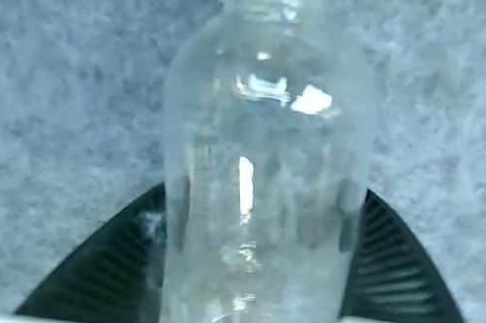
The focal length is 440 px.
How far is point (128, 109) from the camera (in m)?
0.112
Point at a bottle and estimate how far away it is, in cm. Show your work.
Pixel: (269, 117)
Edges: (164, 136), (373, 136)
Size in the image = 373 - 164 = 209 px
Actual size: about 5.1 cm
Depth = focal length * actual size / size in the image = 440 * 5.1 / 209 = 10.7 cm
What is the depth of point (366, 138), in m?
0.108
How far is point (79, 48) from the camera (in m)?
0.106
